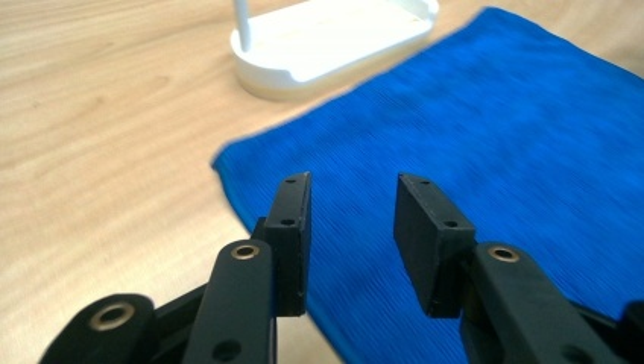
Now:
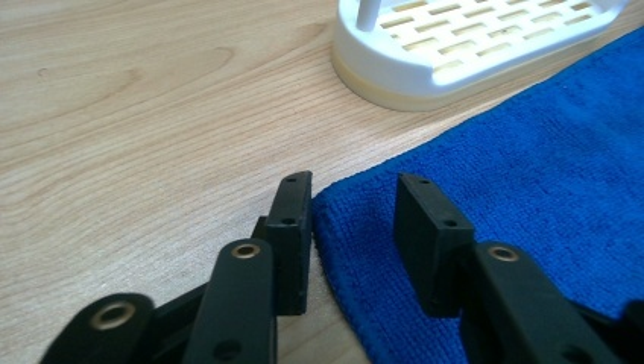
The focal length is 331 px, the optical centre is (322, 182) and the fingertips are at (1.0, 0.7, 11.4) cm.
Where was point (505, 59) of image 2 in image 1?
[351, 60]
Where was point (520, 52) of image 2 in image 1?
[362, 54]
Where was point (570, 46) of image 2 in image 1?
[400, 46]
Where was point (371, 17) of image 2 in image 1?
[247, 42]
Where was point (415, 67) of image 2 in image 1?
[278, 71]
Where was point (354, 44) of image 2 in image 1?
[240, 62]
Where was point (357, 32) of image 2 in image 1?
[241, 53]
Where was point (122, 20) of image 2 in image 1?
[89, 67]
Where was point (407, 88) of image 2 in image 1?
[279, 85]
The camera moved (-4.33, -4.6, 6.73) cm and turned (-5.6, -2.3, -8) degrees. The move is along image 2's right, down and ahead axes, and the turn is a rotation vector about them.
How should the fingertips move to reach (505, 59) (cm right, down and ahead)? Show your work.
Same point in image 1: (351, 60)
Lens distortion: small
With the camera's turn undone = (351, 60) rotated by (5.6, 2.3, 8) degrees = (386, 28)
Shift in x = 386 − 505 = -119 px
Pixels from centre = 386 − 322 = 64 px
Depth = (focal length × move right − pixels from centre × move ahead) / shift = (331 × (-4.33) − 64 × 6.73) / (-119) = (-1433.23 − 430.72) / (-119) = -1863.95 / (-119) = 15.7 cm
Right of the camera = (x − centre x) × depth / focal length = (505 − 322) × 15.7 / 331 = 8.7 cm
Down from the camera = (y − centre y) × depth / focal length = (59 − 182) × 15.7 / 331 = -5.8 cm
From the fingertips = (right, down, depth) − fingertips = (8.7, -5.8, 15.7) − (1.0, 0.7, 11.4) = (7.7, -6.5, 4.3) cm
Would closing now pinch that exact spot? no
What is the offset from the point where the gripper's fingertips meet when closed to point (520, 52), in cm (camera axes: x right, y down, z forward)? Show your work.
Same point in image 1: (362, 54)
Lens distortion: small
With the camera's turn undone = (362, 54) rotated by (5.6, 2.3, 8) degrees = (398, 23)
Shift in x = 398 − 520 = -122 px
Pixels from centre = 398 − 322 = 76 px
Depth = (focal length × move right − pixels from centre × move ahead) / shift = (331 × (-4.33) − 76 × 6.73) / (-122) = (-1433.23 − 511.48) / (-122) = -1944.71 / (-122) = 15.9 cm
Right of the camera = (x − centre x) × depth / focal length = (520 − 322) × 15.9 / 331 = 9.5 cm
Down from the camera = (y − centre y) × depth / focal length = (52 − 182) × 15.9 / 331 = -6.2 cm
From the fingertips = (right, down, depth) − fingertips = (9.5, -6.2, 15.9) − (1.0, 0.7, 11.4) = (8.5, -6.9, 4.5) cm
Would closing now pinch that exact spot? no
